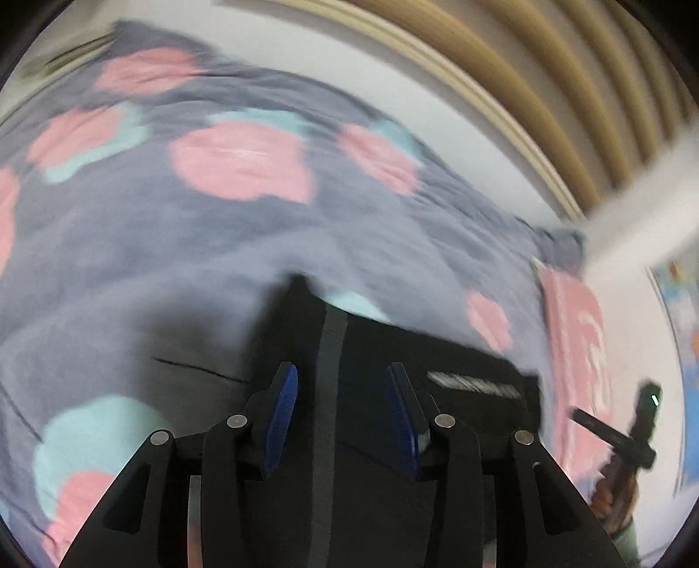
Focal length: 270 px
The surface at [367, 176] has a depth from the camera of 18.4 in.
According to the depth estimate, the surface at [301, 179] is 14.9 in from the camera.
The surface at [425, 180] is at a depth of 22.6 in.
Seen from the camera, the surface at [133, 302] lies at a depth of 7.8 in.
